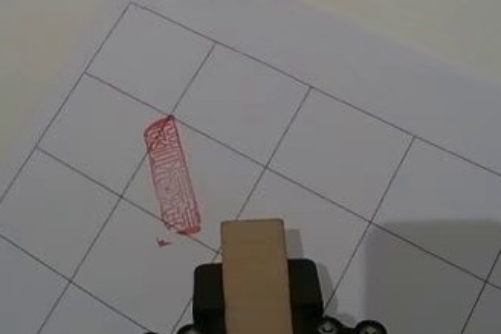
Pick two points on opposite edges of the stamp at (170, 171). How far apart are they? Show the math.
True size ≈ 4.1 cm
Edge pixels: (158, 121), (185, 234)
Size in the image = √((185 − 158)² + (234 − 121)²) = 116 px
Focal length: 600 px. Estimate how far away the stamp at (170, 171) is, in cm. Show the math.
Depth = focal length × true size / size in the image = 600 × 4.1 / 116 = 21.2 cm
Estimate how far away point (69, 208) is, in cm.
21.1
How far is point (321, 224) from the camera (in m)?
0.197
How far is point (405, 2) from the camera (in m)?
0.214
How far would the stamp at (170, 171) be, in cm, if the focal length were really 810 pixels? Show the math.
Depth = focal length × true size / size in the image = 810 × 4.1 / 116 = 28.6 cm
